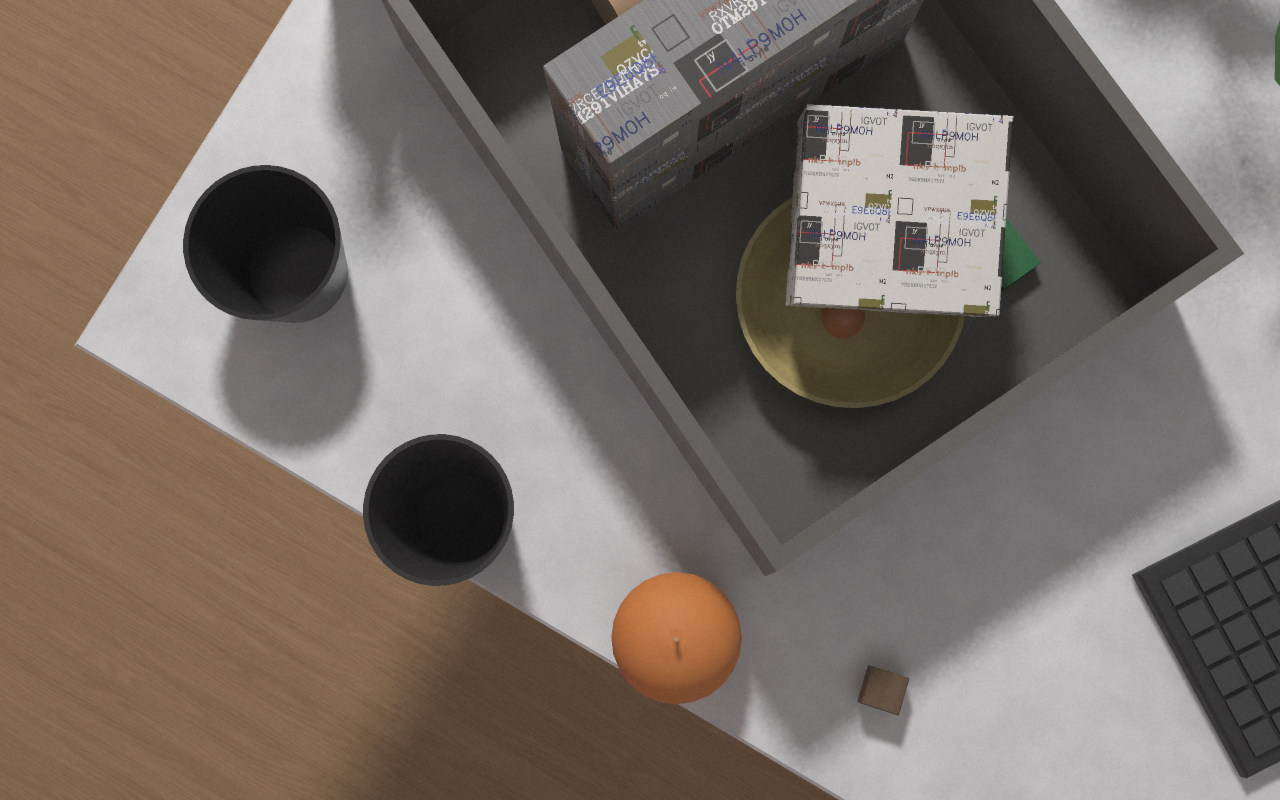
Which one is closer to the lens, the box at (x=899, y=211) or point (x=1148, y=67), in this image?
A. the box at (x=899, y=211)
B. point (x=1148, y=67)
A
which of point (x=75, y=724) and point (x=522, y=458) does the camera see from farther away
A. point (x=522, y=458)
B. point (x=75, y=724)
B
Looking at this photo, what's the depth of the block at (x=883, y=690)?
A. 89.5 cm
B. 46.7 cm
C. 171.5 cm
A
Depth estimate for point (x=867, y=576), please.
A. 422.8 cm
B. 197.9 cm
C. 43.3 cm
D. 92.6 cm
D
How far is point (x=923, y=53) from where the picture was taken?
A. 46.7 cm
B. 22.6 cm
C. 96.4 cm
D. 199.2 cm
C
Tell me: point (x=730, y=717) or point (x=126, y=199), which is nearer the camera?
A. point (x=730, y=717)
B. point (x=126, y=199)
A
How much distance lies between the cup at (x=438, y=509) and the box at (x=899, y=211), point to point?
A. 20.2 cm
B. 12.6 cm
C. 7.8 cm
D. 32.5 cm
D
